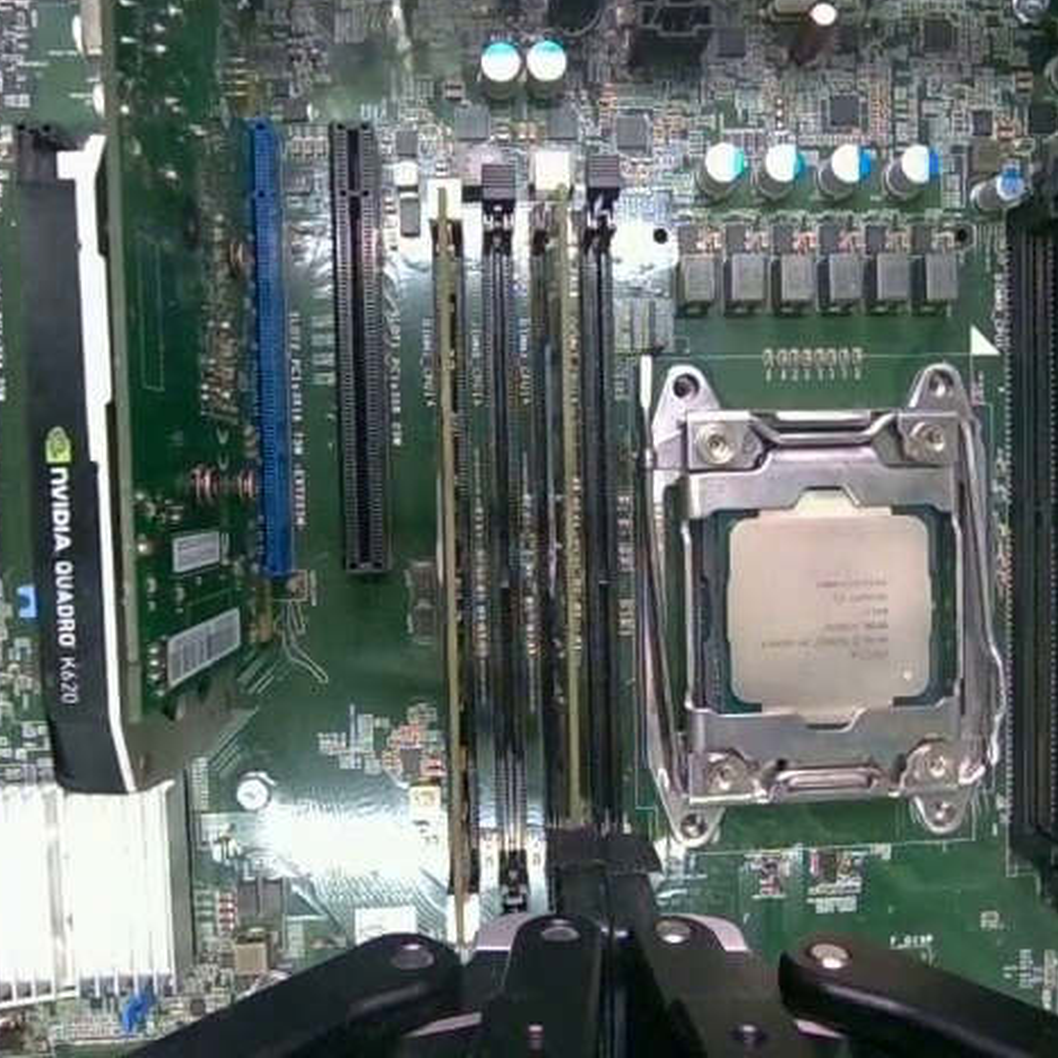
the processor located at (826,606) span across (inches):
1.7
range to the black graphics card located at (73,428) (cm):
11.7
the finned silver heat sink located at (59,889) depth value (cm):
17.7
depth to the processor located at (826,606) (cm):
18.7
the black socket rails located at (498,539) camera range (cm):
18.8
